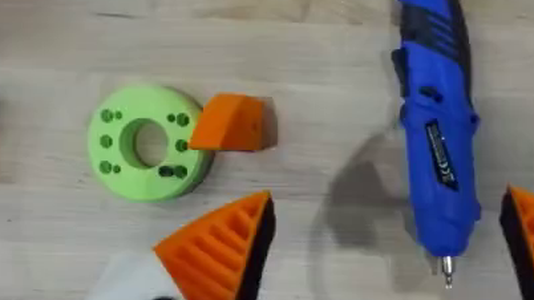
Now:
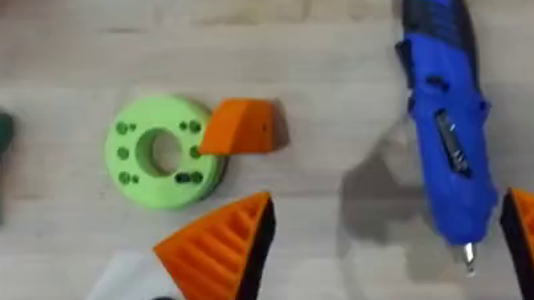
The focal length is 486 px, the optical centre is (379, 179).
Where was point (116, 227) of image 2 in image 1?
[91, 216]
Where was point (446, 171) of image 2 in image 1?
[433, 182]
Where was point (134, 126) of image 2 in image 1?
[120, 115]
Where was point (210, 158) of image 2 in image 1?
[196, 153]
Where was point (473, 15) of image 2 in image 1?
[469, 30]
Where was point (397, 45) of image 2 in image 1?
[394, 53]
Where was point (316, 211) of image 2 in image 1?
[301, 214]
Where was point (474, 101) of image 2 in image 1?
[466, 114]
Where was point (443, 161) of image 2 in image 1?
[430, 171]
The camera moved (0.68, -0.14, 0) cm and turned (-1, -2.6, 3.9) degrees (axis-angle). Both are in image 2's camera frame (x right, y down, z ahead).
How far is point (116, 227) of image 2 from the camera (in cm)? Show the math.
In image 1: (91, 216)
Lens distortion: small
Without the rotation = (91, 216) rotated by (1, 2.6, -3.9) degrees = (123, 225)
Disparity in x = 123 - 116 = 7 px, too small to triangulate
Estimated depth ≈ 39.7 cm
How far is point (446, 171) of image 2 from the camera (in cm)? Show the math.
In image 1: (433, 182)
Lens distortion: small
Without the rotation = (433, 182) rotated by (1, 2.6, -3.9) degrees = (455, 169)
Disparity in x = 455 - 446 = 9 px, too small to triangulate
Estimated depth ≈ 32.8 cm
